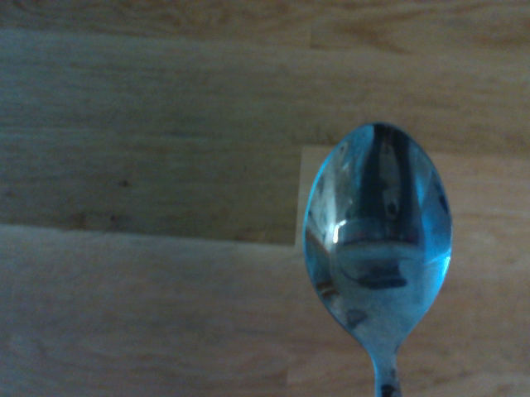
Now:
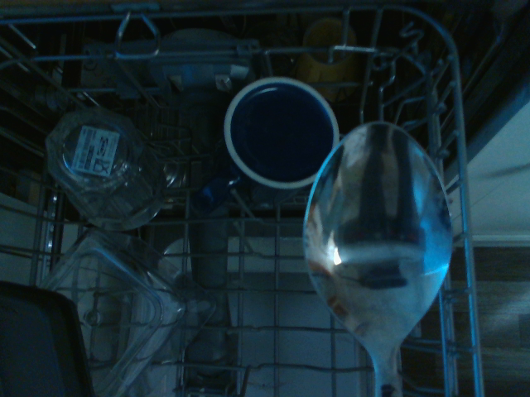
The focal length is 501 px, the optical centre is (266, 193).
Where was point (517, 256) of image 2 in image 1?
out of view
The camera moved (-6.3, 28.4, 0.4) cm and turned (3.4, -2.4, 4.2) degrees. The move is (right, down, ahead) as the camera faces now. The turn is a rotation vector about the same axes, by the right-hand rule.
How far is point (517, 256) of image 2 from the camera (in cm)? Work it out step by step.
In image 1: out of view, so can't triangulate
Depth ≈ 69.8 cm
